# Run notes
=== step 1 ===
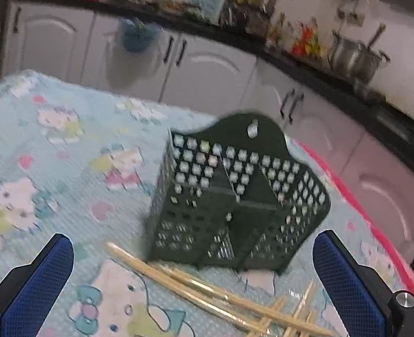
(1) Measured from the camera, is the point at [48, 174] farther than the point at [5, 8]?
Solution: No
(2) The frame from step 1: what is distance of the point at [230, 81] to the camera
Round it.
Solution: 143 cm
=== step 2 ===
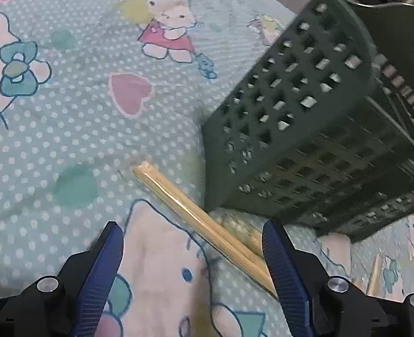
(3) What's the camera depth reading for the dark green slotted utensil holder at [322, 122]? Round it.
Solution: 11 cm
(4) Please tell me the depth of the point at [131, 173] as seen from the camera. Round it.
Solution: 15 cm
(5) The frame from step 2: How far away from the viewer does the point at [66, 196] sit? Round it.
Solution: 12 cm
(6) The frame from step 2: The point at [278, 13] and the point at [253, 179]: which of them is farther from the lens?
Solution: The point at [278, 13]
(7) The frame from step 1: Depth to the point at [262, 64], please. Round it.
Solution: 136 cm
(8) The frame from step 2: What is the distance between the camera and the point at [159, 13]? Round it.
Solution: 24 cm
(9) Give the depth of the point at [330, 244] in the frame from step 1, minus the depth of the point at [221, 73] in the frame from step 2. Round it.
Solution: -14 cm
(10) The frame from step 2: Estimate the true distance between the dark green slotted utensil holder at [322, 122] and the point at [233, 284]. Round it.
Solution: 10 cm
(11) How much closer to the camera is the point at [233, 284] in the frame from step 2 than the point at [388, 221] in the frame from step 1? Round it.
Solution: 46 cm
